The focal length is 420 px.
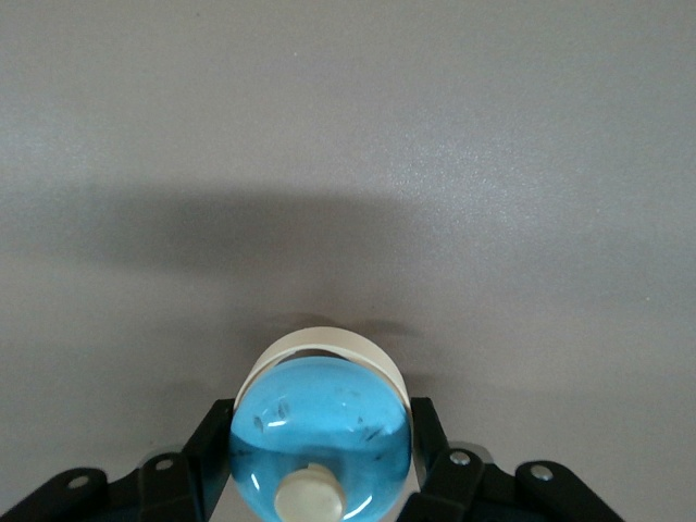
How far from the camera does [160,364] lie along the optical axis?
17.2 centimetres

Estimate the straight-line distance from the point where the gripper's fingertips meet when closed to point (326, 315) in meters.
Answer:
0.039

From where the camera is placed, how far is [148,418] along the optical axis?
0.175 m

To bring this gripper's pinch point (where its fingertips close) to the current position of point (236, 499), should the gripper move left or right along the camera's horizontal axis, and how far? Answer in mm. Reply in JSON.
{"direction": "left", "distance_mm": 38}

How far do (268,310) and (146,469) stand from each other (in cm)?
7.2

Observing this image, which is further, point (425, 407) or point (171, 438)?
point (171, 438)

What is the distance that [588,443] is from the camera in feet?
0.566

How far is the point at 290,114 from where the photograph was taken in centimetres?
15.9

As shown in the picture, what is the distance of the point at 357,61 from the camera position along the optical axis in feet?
0.513

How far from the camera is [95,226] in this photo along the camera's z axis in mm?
166

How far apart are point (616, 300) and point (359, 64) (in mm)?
135

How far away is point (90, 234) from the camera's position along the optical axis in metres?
0.166

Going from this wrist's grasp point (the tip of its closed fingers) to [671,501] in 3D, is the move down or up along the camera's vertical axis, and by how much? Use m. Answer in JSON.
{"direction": "down", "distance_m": 0.040}

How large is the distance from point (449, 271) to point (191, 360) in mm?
110

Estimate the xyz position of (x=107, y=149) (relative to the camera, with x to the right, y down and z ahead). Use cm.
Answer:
(-9.5, -4.4, 16.2)

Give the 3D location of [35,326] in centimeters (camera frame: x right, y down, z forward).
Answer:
(-12.9, 2.6, 17.1)

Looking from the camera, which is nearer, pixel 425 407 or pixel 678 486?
pixel 425 407

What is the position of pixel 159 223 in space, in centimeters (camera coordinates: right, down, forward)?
(-7.5, -1.5, 16.5)

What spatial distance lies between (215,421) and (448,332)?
9.2cm

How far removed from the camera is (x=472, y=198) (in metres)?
0.161

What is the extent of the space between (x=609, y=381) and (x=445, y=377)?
0.067 metres

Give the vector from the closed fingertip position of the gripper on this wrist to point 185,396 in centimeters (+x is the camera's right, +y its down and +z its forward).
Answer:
(-5.8, -0.4, 0.9)

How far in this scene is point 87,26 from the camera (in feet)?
0.515

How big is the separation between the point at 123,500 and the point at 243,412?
3.5 centimetres
